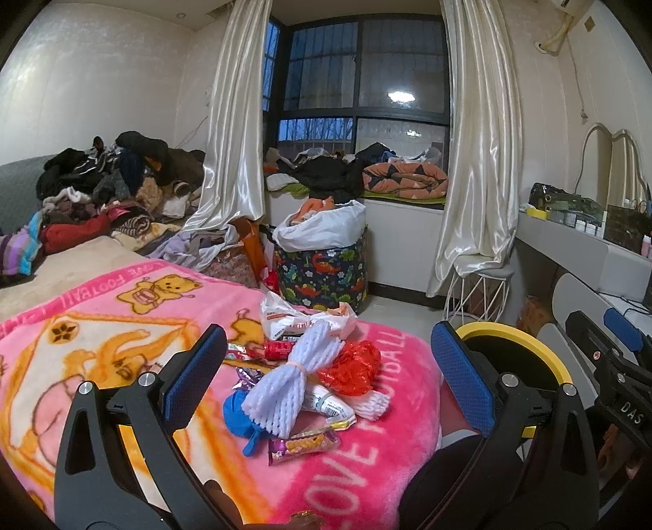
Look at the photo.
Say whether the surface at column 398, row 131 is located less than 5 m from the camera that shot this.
Yes
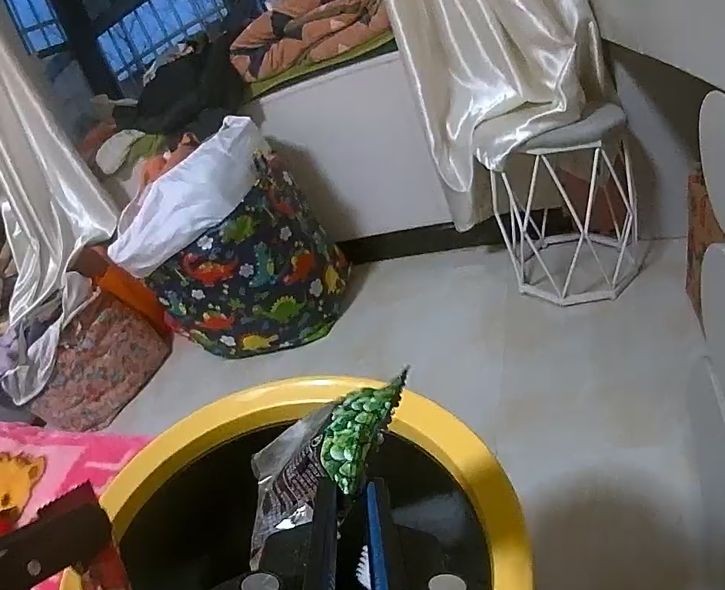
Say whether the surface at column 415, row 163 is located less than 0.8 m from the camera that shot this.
No
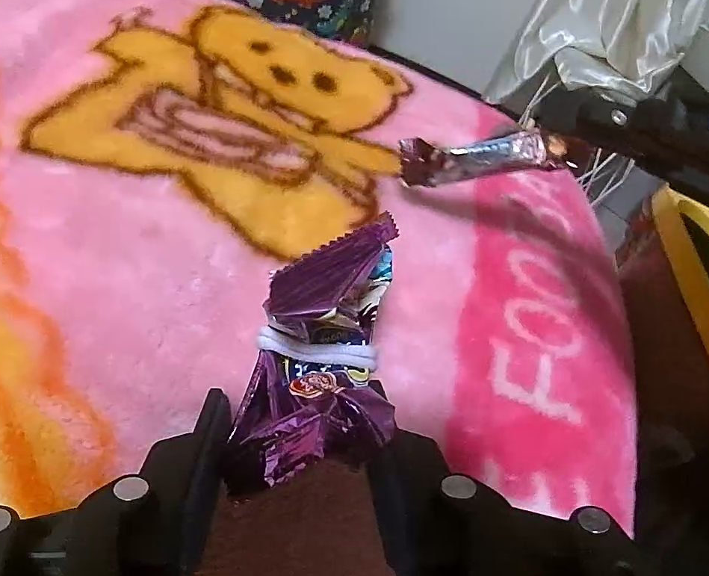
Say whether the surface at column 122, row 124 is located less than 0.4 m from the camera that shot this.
Yes
